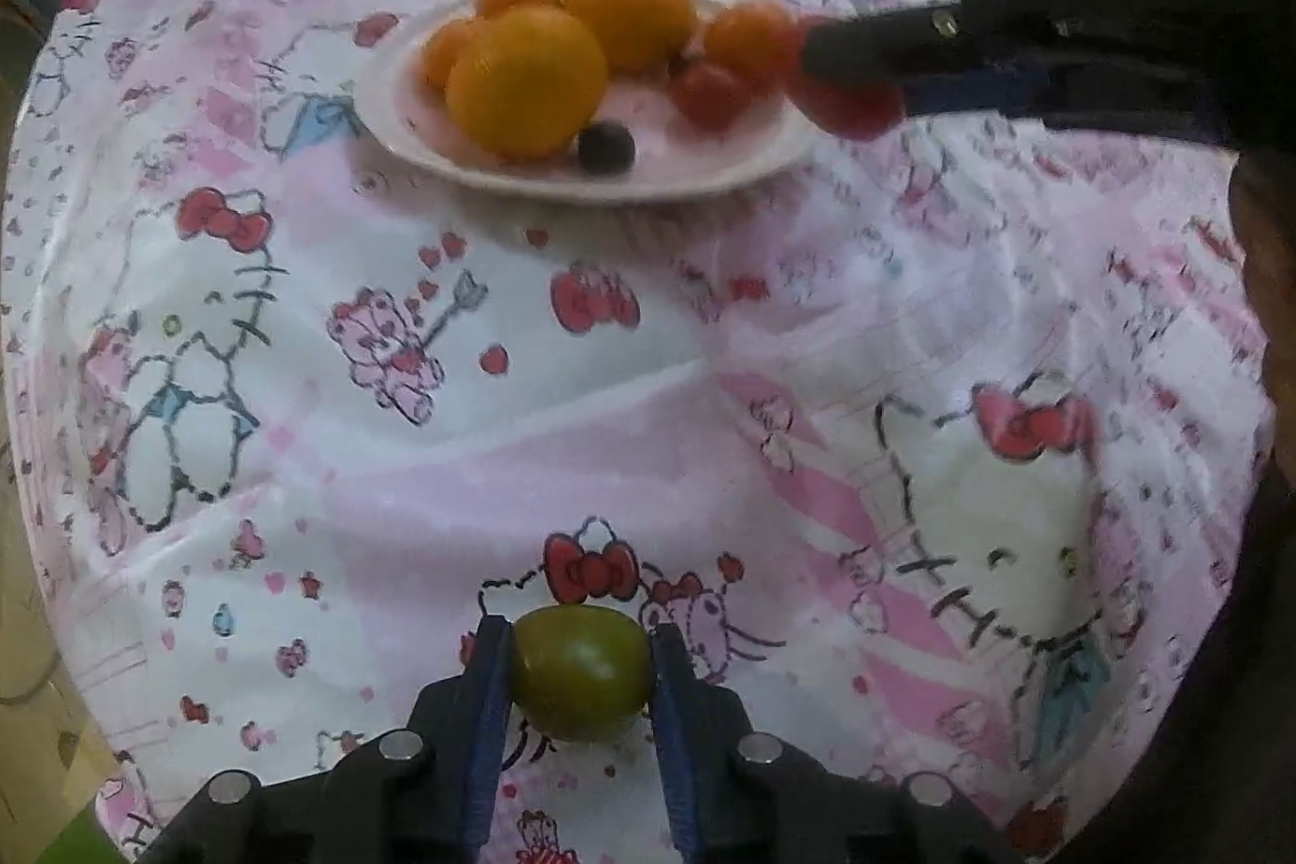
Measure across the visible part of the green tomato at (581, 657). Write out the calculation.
Actual span ≈ 3.0 cm
Edge pixels: (581, 603), (581, 741)
Span in the image = 741 - 603 = 138 px
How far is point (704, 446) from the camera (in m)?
0.163
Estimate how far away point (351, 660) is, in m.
0.133
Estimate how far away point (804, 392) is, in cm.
17.2
